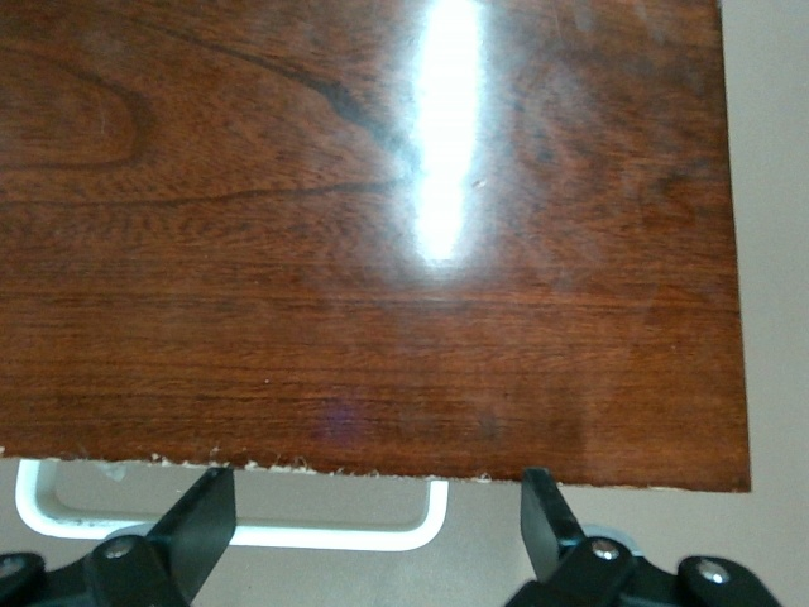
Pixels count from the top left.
Prompt: From the tips of the fingers, how far is it to the white handle at x=41, y=508?
Response: About 5.3 in

